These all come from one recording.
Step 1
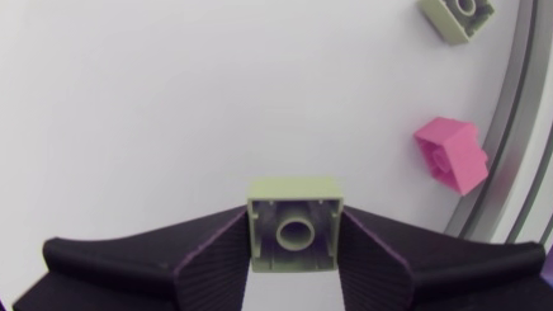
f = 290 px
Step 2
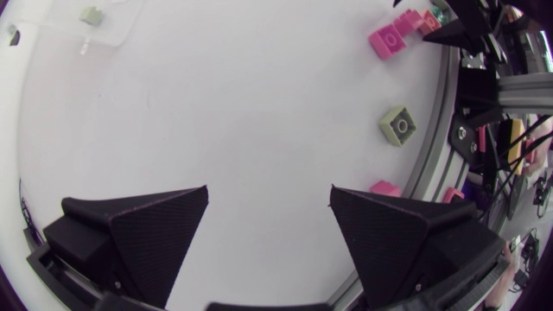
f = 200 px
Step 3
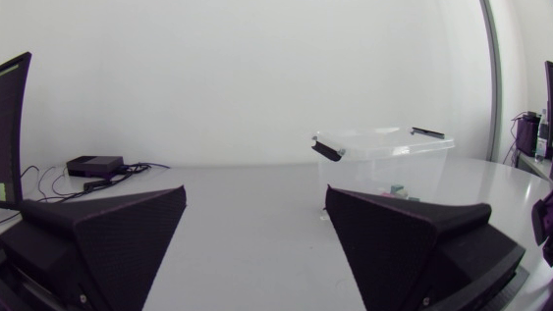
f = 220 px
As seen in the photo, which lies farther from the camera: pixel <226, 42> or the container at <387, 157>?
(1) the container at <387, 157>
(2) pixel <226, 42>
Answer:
2
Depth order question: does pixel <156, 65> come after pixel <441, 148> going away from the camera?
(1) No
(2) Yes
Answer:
2
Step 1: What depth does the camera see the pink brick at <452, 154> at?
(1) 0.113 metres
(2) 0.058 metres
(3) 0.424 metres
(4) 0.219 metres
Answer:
1
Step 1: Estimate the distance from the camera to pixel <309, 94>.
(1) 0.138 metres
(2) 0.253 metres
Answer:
1
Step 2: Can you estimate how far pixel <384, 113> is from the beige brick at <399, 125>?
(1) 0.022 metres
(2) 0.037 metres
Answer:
1
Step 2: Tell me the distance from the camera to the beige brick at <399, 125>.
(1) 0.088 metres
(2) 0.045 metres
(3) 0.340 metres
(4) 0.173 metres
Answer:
4
